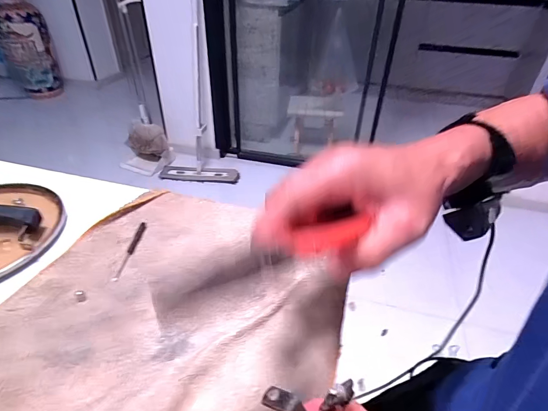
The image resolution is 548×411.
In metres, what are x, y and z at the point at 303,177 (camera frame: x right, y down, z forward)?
(0.019, -0.018, 0.215)

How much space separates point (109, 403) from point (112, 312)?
0.08 m

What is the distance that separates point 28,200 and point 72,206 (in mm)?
59

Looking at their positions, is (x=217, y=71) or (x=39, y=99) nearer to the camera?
(x=217, y=71)

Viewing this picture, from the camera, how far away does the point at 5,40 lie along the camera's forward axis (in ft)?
6.73

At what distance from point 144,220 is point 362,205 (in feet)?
0.91

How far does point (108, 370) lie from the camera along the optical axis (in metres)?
0.26

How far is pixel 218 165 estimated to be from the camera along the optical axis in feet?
6.01

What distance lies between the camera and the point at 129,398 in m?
0.25

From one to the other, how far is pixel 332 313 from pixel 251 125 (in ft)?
5.71

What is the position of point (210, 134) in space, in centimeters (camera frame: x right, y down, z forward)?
(-33.5, -37.3, 179.7)

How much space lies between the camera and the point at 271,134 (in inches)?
78.30

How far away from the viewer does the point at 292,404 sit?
0.17m

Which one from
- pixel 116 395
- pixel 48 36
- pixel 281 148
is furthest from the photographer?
pixel 48 36

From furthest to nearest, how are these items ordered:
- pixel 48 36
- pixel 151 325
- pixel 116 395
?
1. pixel 48 36
2. pixel 151 325
3. pixel 116 395

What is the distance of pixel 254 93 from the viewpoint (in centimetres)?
184.7

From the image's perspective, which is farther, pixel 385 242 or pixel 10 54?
pixel 10 54

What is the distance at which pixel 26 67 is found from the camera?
2.21 metres

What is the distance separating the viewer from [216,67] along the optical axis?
166.0cm

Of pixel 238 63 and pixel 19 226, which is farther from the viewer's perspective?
pixel 238 63

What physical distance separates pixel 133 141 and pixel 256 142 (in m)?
0.68

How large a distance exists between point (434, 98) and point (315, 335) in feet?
8.51

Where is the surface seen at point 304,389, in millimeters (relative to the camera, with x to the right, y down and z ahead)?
(23, 139, 257)
